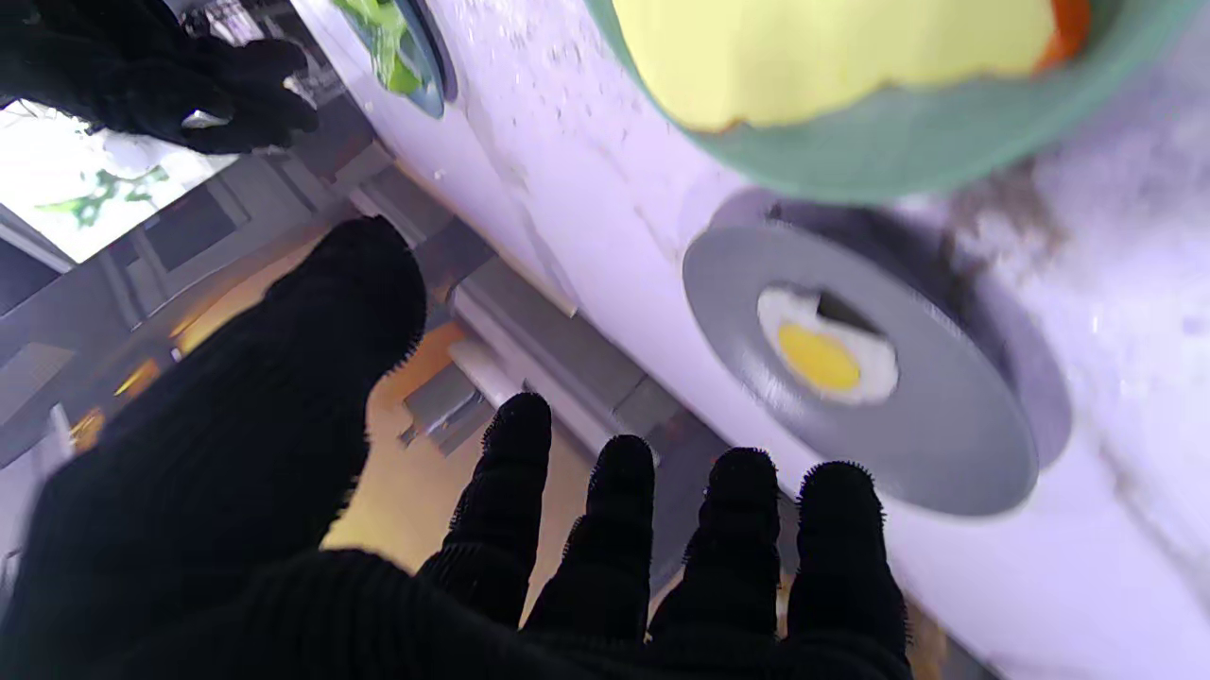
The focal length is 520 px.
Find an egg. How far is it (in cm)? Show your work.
Position in the image: (838, 357)
Endpoints: (757, 304), (890, 393)
Size in pixels = √((890 - 757)² + (393 - 304)²) = 160 px
Physical size ≈ 7.5 cm
Depth = focal length · physical size / size in pixels = 520 · 7.5 / 160 = 24.4 cm
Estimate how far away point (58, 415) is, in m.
0.765
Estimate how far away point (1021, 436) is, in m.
0.179
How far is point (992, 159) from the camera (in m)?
0.122
